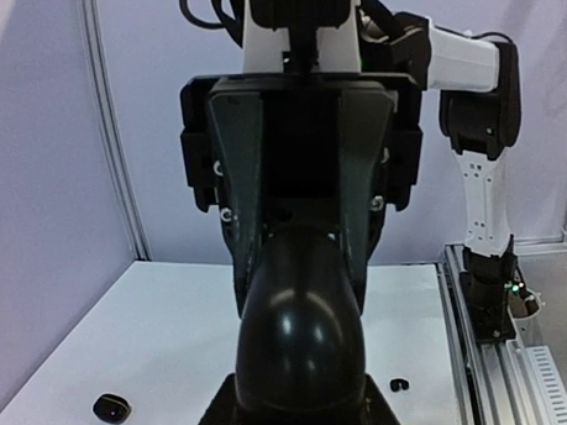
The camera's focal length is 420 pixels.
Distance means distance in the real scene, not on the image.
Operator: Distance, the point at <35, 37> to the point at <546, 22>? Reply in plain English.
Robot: Best guess: 979 mm.
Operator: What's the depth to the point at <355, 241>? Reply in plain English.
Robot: 122 mm.
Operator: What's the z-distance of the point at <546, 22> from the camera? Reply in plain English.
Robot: Close to 632 mm.
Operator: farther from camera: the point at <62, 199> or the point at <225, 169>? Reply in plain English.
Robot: The point at <62, 199>, it's more distant.
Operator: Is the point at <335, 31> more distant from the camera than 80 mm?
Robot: Yep
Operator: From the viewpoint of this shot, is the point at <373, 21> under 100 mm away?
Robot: Nope
